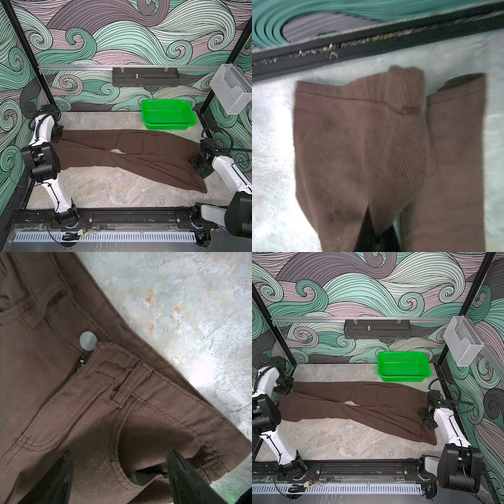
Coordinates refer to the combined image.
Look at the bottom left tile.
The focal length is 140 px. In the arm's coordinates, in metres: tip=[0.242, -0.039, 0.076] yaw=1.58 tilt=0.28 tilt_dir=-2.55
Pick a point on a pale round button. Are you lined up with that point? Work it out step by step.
Pale round button: pixel (87, 340)
Where the gripper would land: (126, 411)
Error right in the image ≈ -0.041 m
Error up in the image ≈ 0.070 m
Image right, in the arm's axes = (cos(yaw), sin(yaw)) = (cos(1.58), sin(1.58)) = (-0.009, 1.000)
Image up, in the arm's axes = (-sin(yaw), cos(yaw)) = (-1.000, -0.009)
Move = error right × image right + error up × image up = -0.041 × (-0.009, 1.000) + 0.070 × (-1.000, -0.009) = (-0.070, -0.042) m
Goal = tip + move = (0.242, -0.039) + (-0.070, -0.042) = (0.172, -0.081) m
Length of the move = √((-0.070)² + (-0.042)²) = 0.082 m
Lined up (within 0.02 m)? 0.082 ≥ 0.02, so no
